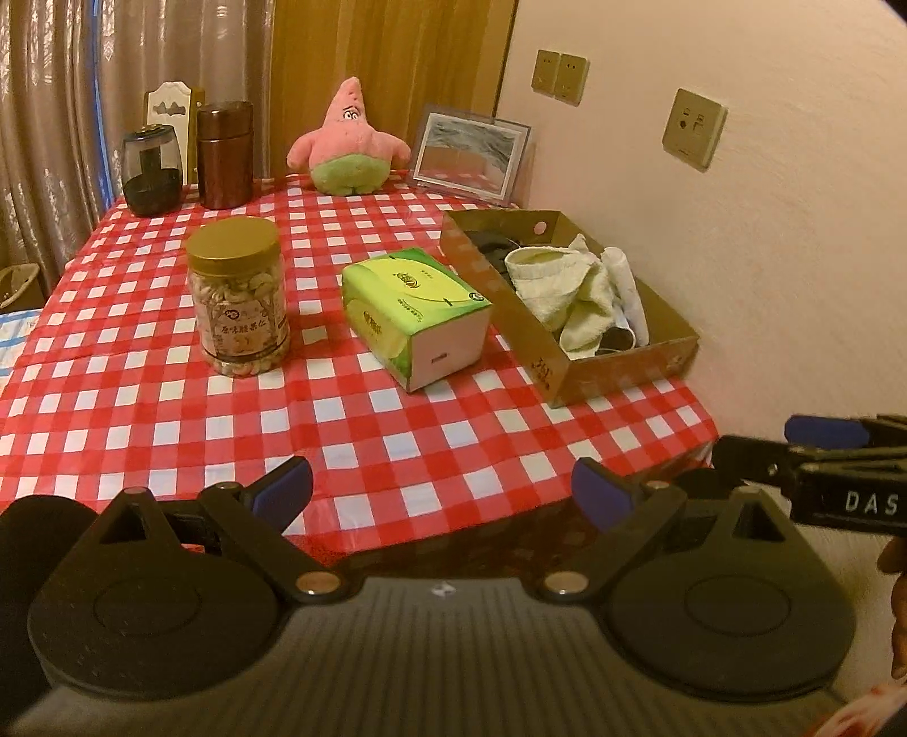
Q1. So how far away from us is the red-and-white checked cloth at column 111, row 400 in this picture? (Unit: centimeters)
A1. Approx. 33.3 cm.

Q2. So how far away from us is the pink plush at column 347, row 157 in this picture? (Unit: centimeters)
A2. Approx. 68.0 cm.

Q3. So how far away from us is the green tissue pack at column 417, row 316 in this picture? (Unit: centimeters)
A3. Approx. 36.1 cm.

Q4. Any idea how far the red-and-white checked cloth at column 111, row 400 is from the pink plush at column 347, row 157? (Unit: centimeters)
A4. Approx. 55.6 cm.

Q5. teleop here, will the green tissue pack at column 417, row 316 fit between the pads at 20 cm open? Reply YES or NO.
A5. YES.

